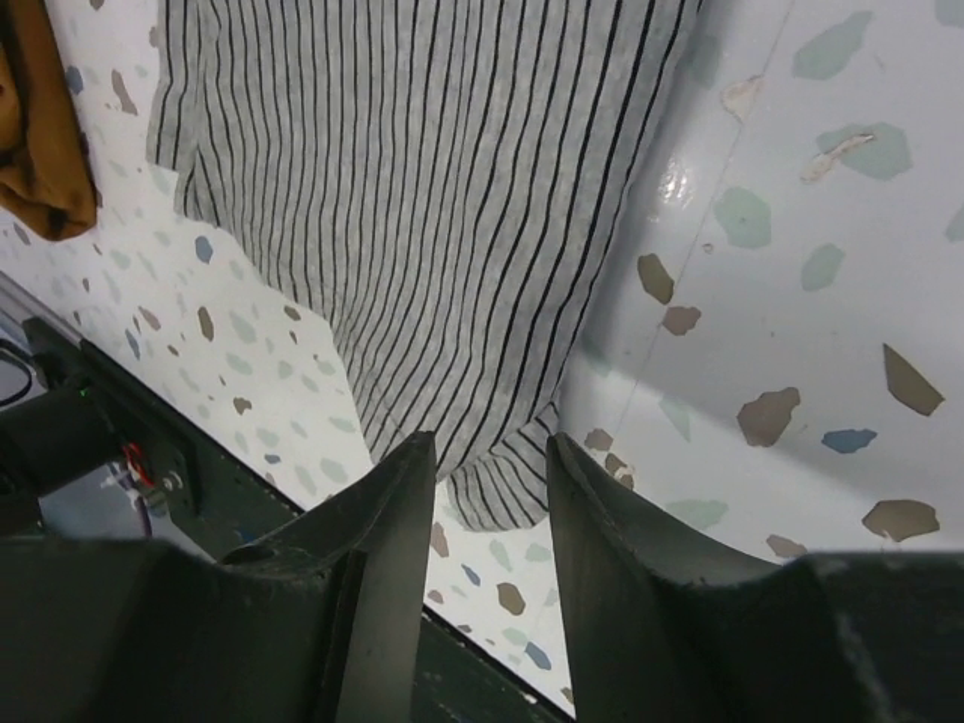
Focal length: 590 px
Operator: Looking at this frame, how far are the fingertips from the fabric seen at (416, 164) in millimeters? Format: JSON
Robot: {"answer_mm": 88}
